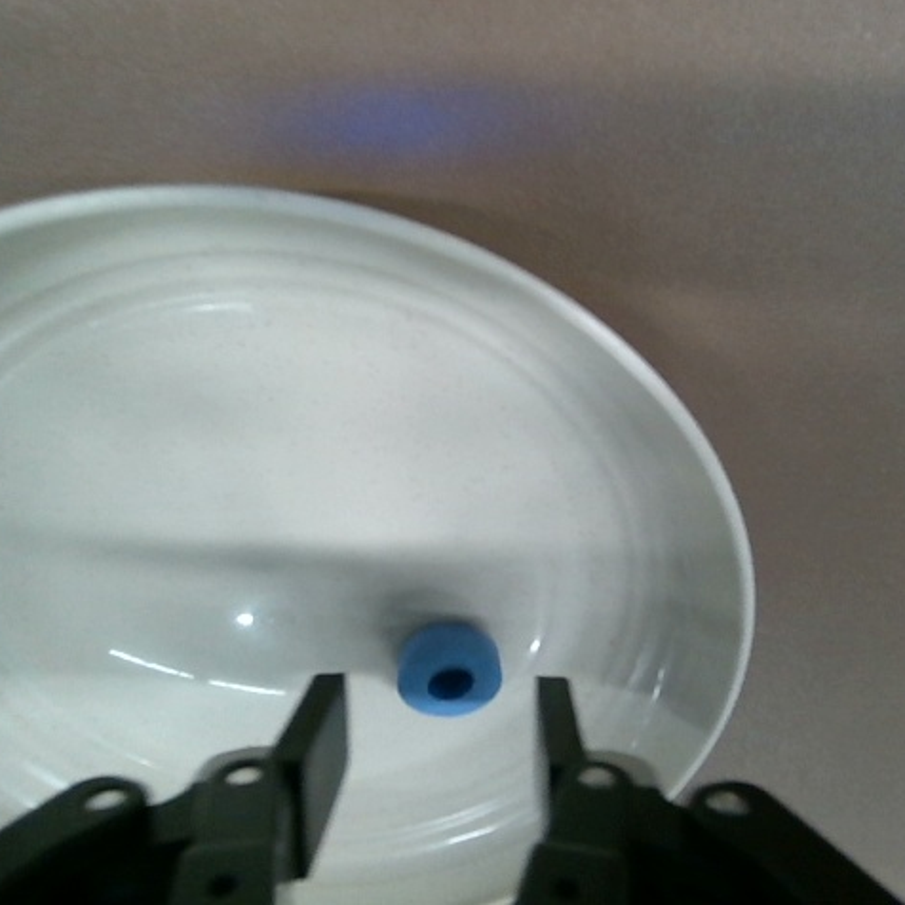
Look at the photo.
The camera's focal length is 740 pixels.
* **the beige plate at (52, 335) lateral position vs fingertips:** Left 0.07 meters
* **vertical aim offset for the beige plate at (52, 335), gripper frame:** Up 0.08 meters
